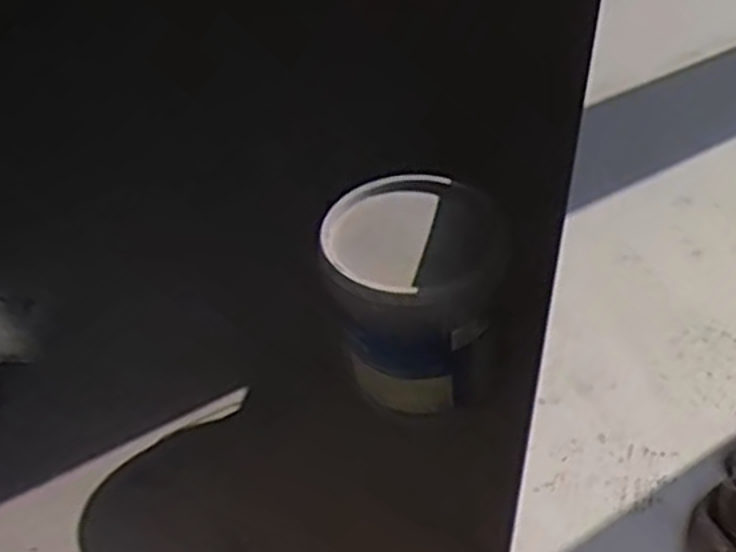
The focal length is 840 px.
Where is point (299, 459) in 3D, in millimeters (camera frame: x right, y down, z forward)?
(-121, 332, 1550)

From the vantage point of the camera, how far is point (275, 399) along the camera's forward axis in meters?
1.670

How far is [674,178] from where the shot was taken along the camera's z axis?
111.2 cm

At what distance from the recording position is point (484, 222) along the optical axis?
57.30 inches

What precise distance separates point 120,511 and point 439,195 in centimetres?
76.6

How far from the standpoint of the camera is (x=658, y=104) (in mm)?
1232

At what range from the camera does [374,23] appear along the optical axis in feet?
4.953

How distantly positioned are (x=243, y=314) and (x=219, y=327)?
52 mm

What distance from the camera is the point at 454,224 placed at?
1455 mm

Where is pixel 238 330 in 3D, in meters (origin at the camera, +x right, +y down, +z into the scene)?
(-0.245, 0.114, 1.758)

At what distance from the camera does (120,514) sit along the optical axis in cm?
151.3

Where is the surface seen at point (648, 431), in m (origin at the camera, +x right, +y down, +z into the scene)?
(0.285, 0.156, 0.818)

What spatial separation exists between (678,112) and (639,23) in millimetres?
204

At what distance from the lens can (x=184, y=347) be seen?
1741 millimetres

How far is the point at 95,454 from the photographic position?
1.601 metres

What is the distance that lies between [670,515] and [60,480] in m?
1.164
